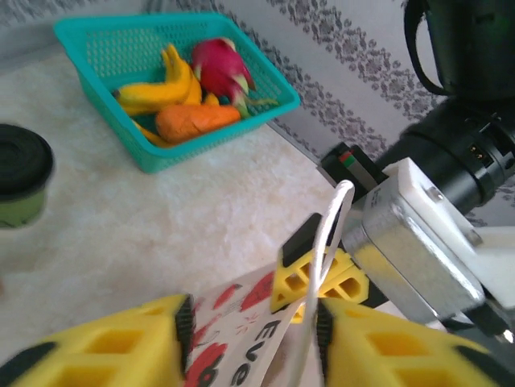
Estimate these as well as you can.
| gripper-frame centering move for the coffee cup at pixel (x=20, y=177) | 0.221m to the left and 0.042m down. |
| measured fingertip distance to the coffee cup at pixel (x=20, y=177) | 0.302m. |
